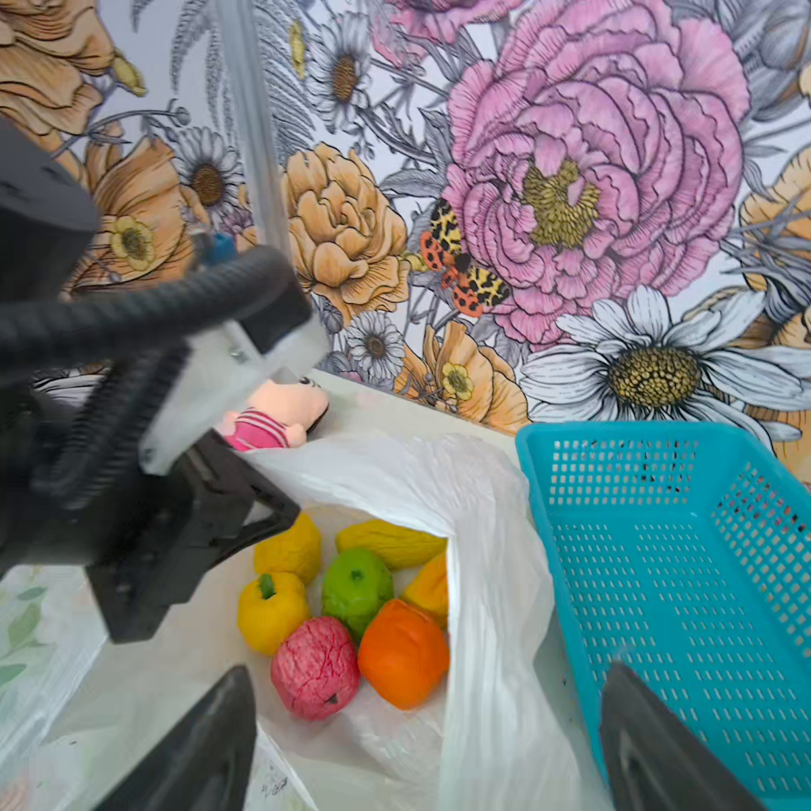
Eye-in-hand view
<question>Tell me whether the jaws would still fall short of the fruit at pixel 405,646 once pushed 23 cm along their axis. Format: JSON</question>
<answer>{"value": false}</answer>
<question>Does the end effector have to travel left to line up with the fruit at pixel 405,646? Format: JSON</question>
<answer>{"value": true}</answer>
